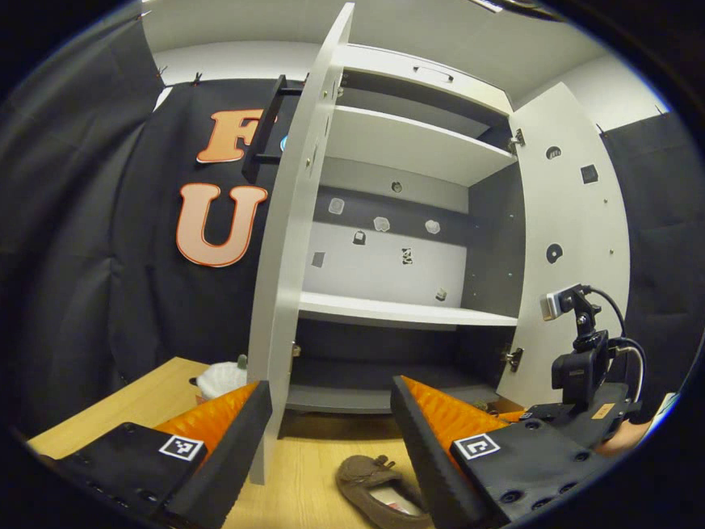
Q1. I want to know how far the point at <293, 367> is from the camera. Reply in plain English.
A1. The distance between the lens and the point at <293, 367> is 58 centimetres.

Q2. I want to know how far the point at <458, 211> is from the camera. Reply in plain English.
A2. The distance between the lens and the point at <458, 211> is 89 centimetres.

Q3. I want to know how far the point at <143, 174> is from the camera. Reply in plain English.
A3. The distance between the lens and the point at <143, 174> is 80 centimetres.

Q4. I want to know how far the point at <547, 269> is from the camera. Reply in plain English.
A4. The distance between the lens and the point at <547, 269> is 47 centimetres.

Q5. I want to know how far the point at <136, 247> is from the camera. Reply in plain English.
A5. The distance between the lens and the point at <136, 247> is 81 centimetres.

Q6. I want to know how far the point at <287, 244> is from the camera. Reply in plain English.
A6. The distance between the lens and the point at <287, 244> is 19 centimetres.

